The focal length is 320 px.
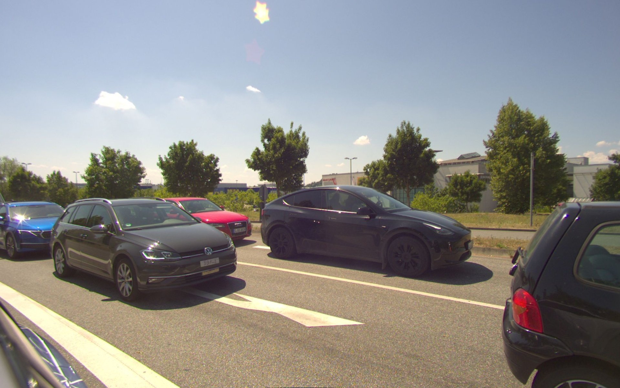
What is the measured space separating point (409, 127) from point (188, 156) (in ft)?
80.7

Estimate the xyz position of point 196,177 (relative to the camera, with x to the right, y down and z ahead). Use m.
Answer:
(-12.64, -1.75, 37.56)

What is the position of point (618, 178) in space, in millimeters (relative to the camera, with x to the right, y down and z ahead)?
(31538, -1403, 32381)

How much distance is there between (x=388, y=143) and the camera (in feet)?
99.7

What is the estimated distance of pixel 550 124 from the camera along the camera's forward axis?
890 inches

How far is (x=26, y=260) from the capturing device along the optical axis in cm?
800

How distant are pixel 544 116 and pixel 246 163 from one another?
23.1m

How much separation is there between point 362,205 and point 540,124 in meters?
22.1

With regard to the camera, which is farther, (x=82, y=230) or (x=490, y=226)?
(x=490, y=226)

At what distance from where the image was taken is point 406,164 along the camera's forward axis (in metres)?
29.0

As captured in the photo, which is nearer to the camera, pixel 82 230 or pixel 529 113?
pixel 82 230

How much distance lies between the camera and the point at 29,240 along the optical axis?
8.15 metres

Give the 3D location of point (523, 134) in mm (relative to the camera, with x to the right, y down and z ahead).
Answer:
(15361, -3962, 22705)

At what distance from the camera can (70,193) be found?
57.4 meters

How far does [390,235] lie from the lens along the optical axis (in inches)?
227

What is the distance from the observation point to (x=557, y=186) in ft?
76.7

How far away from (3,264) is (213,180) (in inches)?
1230

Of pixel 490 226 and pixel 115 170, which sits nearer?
pixel 490 226

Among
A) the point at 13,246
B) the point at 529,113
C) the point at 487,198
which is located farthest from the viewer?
the point at 487,198

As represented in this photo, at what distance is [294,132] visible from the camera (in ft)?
98.0

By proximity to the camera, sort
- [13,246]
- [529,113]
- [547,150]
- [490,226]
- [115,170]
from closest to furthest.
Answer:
[13,246]
[490,226]
[547,150]
[529,113]
[115,170]

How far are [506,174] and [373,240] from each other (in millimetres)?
21387

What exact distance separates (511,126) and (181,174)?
32.8m
